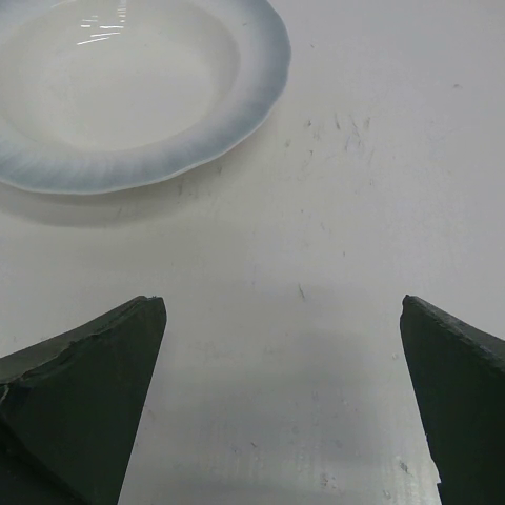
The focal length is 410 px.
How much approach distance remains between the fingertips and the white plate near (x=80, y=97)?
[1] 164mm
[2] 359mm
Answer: [1]
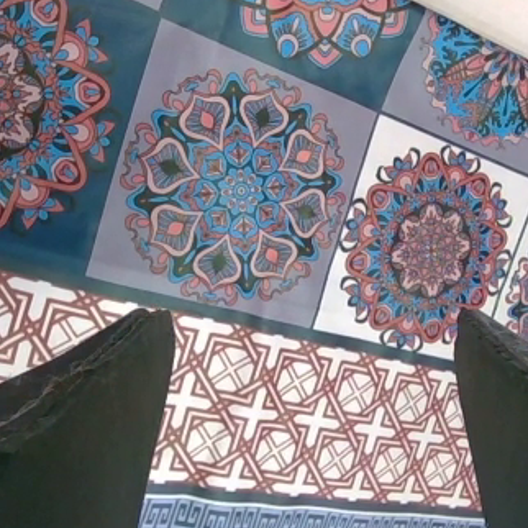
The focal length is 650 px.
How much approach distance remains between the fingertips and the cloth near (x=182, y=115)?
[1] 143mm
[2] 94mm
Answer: [1]
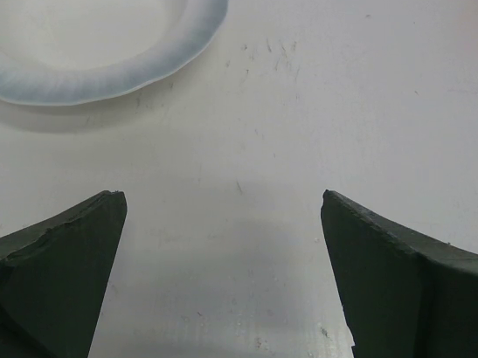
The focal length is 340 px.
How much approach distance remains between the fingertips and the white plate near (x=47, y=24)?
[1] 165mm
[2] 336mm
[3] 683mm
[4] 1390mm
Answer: [1]
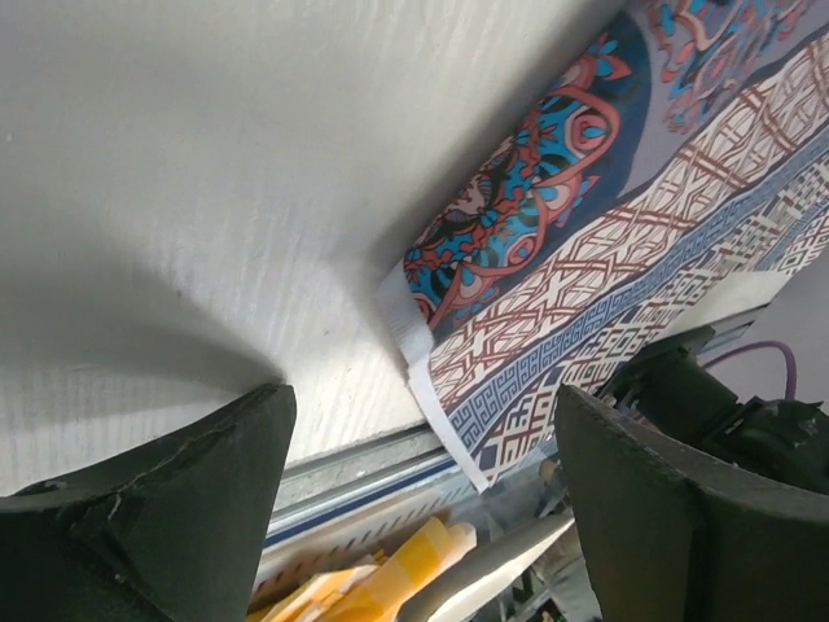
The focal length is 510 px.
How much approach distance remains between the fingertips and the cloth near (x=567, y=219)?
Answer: 24mm
